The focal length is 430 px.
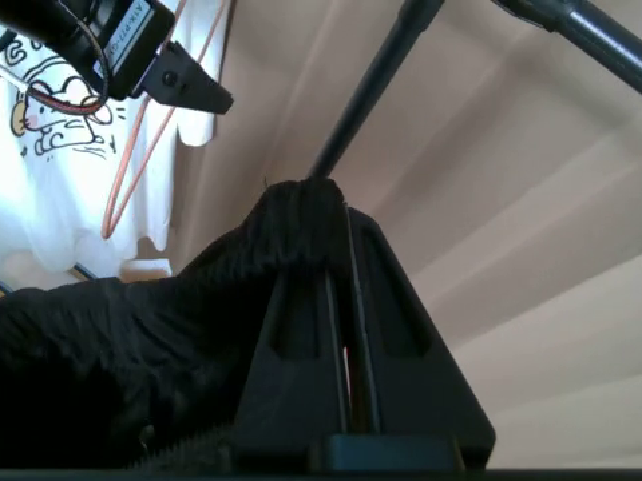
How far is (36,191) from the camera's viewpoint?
0.684 m

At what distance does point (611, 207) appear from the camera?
1.693 ft

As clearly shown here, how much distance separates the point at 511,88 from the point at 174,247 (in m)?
0.789

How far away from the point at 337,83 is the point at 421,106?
125 mm

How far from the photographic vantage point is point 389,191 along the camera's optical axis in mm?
678

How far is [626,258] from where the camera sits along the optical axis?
1.792 ft

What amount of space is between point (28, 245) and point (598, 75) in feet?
3.121

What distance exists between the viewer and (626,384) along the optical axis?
0.693 m

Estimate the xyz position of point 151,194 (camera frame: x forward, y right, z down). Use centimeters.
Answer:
(79.1, -31.6, -8.7)

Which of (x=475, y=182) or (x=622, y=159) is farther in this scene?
(x=475, y=182)

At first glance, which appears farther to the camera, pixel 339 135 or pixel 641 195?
pixel 641 195

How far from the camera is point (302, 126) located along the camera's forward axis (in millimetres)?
700

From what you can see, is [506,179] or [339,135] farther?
[506,179]

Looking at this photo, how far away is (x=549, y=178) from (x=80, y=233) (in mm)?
845

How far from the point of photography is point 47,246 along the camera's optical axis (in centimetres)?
82.6

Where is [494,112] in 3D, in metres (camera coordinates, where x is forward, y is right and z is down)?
(0.518, 0.202, -0.151)

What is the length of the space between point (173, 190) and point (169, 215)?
0.081 metres

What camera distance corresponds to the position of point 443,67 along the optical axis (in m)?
0.501

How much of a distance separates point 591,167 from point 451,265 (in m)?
0.257

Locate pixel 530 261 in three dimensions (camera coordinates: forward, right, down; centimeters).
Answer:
(62.1, 29.1, 2.8)

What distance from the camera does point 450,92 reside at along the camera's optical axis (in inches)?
20.53

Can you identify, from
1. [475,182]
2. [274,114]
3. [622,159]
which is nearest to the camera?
[622,159]

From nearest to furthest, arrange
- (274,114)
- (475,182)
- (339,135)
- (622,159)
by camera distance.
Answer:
(339,135)
(622,159)
(475,182)
(274,114)
